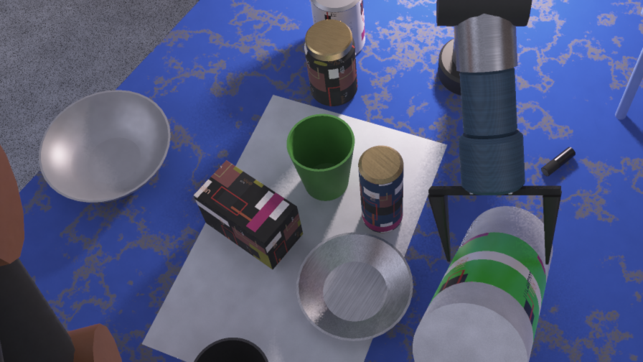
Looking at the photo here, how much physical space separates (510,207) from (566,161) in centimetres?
28.4

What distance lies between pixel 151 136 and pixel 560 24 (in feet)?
2.042

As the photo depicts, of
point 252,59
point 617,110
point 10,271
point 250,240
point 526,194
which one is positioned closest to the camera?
point 10,271

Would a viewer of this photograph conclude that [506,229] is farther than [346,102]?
No

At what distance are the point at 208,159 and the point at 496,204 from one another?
1.305ft

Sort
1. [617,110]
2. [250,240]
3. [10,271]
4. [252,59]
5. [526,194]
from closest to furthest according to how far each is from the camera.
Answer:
[10,271]
[526,194]
[250,240]
[617,110]
[252,59]

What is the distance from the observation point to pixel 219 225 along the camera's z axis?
1.007 m

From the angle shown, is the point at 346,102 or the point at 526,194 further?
the point at 346,102

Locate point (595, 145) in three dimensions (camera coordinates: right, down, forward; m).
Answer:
(0.369, -0.048, 1.057)

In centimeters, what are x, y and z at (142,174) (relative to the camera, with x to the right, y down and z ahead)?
(-24.7, -0.8, 108.3)

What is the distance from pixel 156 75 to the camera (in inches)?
46.43

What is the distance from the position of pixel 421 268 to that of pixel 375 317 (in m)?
0.089

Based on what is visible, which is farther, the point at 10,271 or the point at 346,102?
the point at 346,102

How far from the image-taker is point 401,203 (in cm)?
97.5

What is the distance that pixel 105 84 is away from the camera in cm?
218.7

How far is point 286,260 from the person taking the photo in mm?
1008

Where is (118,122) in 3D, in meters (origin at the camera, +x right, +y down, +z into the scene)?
(-0.292, -0.084, 1.127)

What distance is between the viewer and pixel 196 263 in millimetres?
1016

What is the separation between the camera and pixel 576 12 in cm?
117.5

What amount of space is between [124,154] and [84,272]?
181 millimetres

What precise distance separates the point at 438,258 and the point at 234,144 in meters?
0.328

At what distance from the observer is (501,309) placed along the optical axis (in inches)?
23.26

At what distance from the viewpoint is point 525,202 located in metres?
1.022
